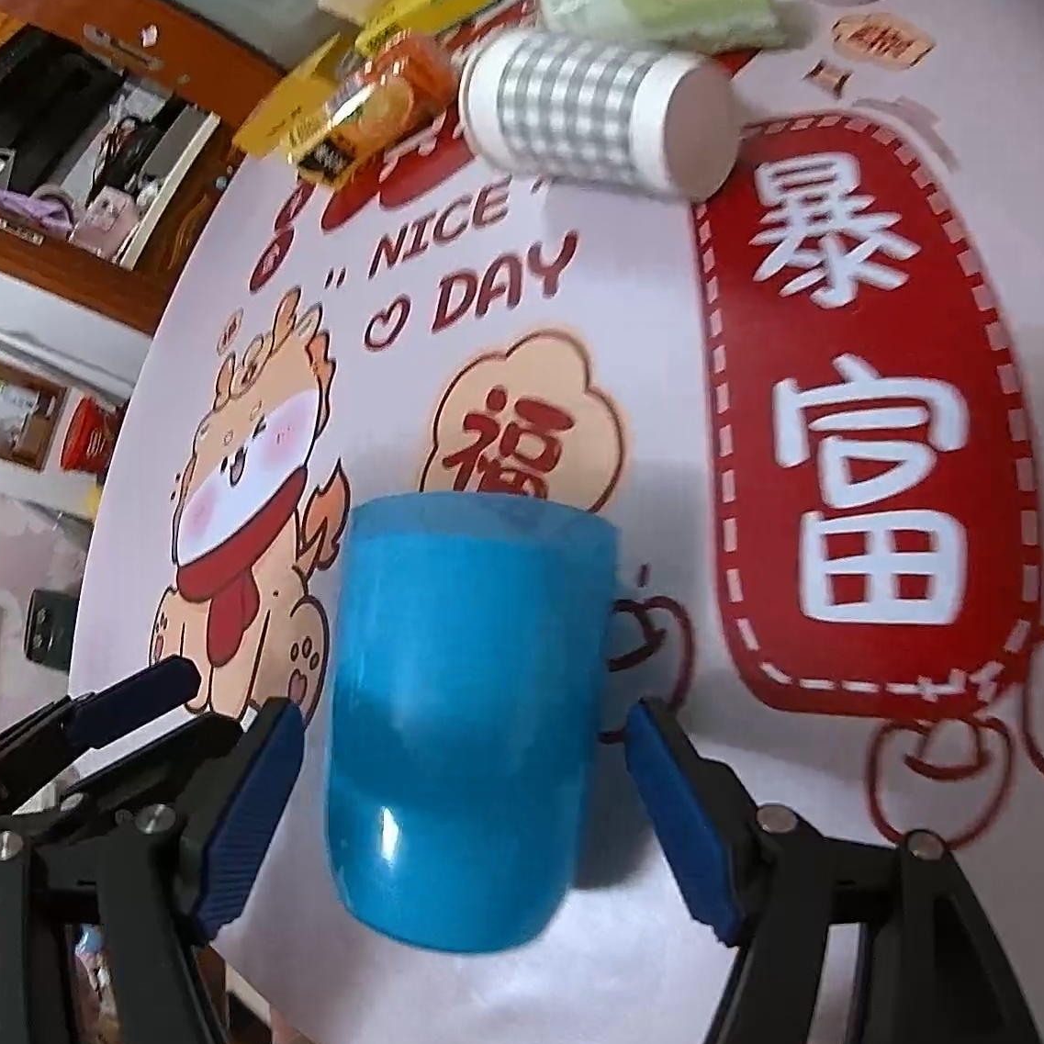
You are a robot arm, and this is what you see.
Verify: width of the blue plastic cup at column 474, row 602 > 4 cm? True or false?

true

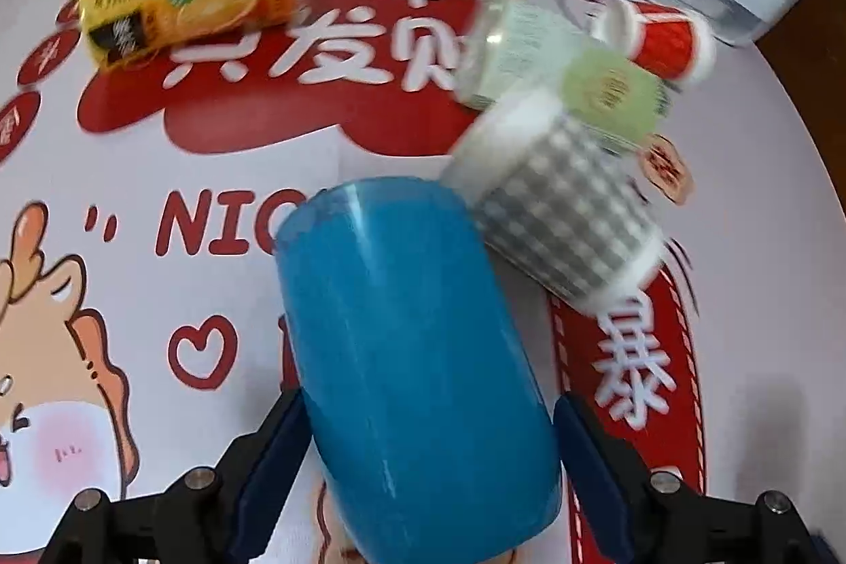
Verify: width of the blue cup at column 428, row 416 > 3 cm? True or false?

true

